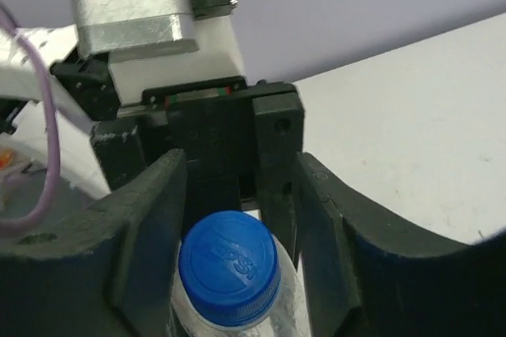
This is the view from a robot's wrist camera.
Euclidean distance, fingertips → the bottle at [239, 303]? Answer: 0.049m
Measure how far the blue cap at [227, 261] is from the gripper's fingertips. Answer: 0.038m
